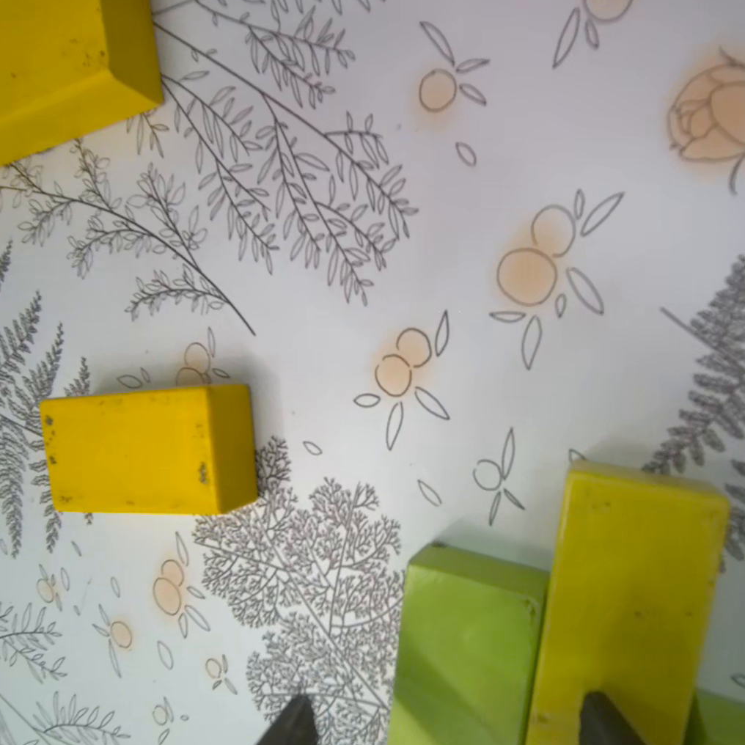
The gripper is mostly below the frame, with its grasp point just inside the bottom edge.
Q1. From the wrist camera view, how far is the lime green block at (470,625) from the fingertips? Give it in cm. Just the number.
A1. 1.8

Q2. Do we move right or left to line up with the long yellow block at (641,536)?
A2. right

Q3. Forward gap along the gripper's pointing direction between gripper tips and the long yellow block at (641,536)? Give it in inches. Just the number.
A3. 0.5

